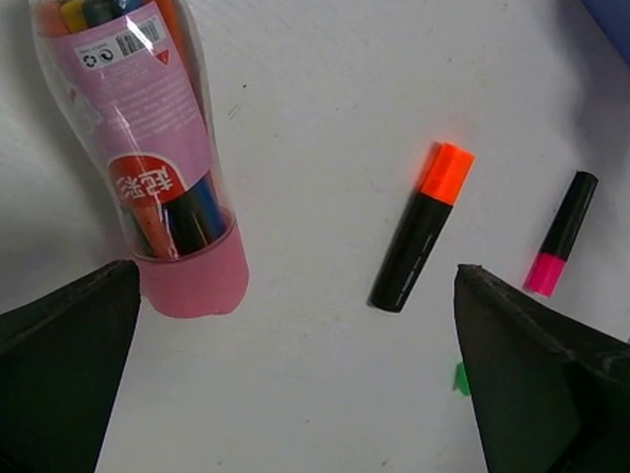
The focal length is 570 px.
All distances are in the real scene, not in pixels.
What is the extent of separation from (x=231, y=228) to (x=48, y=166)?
0.225ft

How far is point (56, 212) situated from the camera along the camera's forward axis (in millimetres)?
207

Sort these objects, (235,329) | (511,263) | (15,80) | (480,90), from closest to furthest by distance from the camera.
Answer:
(15,80) < (235,329) < (480,90) < (511,263)

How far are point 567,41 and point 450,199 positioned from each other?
15.2cm

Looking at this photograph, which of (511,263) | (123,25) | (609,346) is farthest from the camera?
(511,263)

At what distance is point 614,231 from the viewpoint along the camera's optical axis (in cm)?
54.9

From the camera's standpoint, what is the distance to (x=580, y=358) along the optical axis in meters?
0.084

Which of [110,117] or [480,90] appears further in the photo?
[480,90]

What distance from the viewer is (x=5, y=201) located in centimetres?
19.5

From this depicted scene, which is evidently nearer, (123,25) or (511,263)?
(123,25)

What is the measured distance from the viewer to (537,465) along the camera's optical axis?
94 mm

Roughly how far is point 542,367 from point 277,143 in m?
0.187

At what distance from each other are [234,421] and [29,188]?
170mm

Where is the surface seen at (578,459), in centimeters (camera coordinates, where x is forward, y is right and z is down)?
(8.0, 3.7, 3.1)

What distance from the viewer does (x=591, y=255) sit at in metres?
0.534

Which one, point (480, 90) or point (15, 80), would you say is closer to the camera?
point (15, 80)

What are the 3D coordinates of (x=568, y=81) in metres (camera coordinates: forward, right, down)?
(0.398, 0.181, -0.111)

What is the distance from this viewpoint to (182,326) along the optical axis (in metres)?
0.263

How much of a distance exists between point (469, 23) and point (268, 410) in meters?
0.244

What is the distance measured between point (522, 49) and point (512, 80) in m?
0.019

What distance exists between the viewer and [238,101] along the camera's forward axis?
0.781 feet

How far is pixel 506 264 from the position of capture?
0.435 m

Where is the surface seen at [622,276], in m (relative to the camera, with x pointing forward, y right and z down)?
(0.605, 0.329, 0.042)
